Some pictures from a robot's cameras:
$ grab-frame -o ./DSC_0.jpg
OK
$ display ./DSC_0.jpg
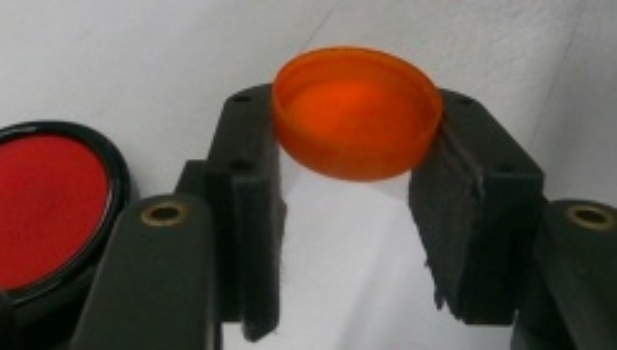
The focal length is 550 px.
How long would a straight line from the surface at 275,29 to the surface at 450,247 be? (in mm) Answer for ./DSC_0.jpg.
Best guess: 160 mm.
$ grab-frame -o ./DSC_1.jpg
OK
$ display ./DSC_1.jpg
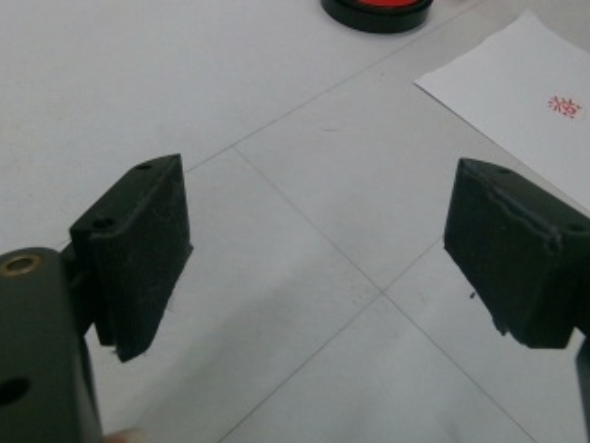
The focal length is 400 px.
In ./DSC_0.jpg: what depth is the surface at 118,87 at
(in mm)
Around 213 mm.
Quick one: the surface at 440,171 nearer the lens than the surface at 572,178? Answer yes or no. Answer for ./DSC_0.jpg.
yes
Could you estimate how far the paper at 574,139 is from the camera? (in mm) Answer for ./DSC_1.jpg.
Looks like 199 mm.
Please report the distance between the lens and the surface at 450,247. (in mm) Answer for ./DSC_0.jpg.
It's 89 mm away.
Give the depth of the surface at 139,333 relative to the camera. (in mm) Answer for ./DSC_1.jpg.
Approximately 83 mm.
